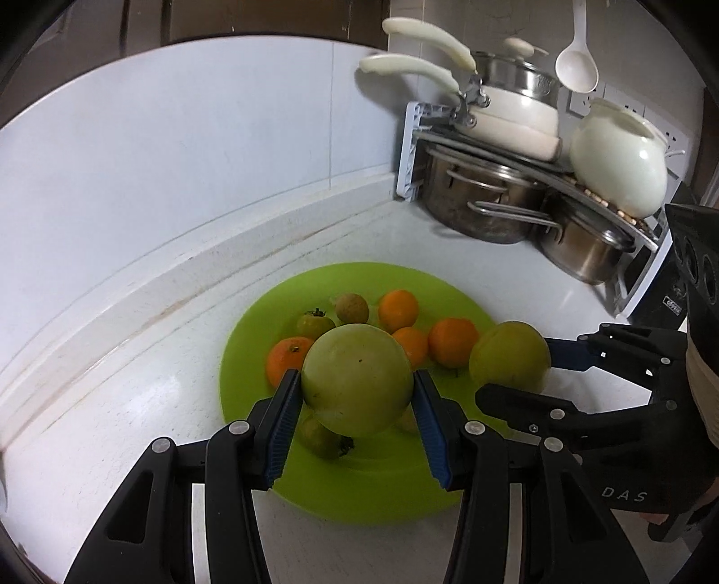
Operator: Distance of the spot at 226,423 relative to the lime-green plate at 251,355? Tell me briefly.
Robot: approx 5.6 centimetres
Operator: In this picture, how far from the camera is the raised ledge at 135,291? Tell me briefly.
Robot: Its depth is about 19.5 centimetres.
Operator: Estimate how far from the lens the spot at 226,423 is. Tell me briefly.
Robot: Depth: 14.6 centimetres.
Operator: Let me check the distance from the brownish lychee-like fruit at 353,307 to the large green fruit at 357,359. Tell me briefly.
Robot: Straight line: 11.9 centimetres.
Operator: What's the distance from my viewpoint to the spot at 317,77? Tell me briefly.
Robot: Depth: 22.6 centimetres.
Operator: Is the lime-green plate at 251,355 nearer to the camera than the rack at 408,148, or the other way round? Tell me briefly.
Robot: The lime-green plate is nearer.
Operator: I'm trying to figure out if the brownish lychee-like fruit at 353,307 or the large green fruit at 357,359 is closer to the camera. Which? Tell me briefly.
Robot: It's the large green fruit.
